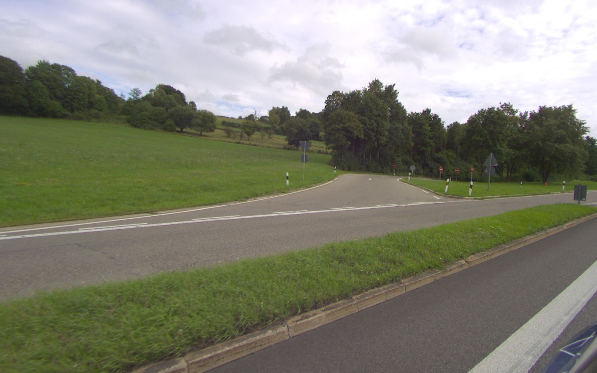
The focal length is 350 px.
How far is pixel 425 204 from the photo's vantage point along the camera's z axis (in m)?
17.1

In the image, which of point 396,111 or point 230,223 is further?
point 396,111

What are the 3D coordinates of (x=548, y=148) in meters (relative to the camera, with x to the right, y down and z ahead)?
(47.81, -6.96, 68.11)

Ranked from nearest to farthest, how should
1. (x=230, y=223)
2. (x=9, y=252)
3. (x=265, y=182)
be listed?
(x=9, y=252)
(x=230, y=223)
(x=265, y=182)

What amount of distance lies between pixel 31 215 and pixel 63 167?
46.9ft

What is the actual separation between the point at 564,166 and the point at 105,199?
77.9 meters

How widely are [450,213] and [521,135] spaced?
69.5 m

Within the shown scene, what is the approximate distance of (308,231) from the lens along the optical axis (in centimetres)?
885

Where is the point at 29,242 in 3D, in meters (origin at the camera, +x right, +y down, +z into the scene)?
(-5.44, 1.09, 6.95)

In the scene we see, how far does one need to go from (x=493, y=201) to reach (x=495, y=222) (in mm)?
12422

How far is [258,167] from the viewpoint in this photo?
37138mm

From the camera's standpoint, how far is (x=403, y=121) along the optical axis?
72.2m

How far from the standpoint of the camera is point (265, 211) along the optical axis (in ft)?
40.6

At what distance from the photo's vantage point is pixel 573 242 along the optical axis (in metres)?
8.29

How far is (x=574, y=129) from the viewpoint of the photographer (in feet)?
229

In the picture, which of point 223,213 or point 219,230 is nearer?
point 219,230

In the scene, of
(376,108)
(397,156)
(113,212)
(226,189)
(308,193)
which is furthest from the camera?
(397,156)

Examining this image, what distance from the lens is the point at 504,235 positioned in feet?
25.7

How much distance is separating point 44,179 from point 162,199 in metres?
6.99

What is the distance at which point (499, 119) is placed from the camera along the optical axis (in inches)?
2622

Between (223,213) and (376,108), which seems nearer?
(223,213)

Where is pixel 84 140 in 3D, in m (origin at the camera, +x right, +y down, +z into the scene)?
(-38.49, -8.03, 61.85)

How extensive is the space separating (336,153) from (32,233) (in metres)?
59.6
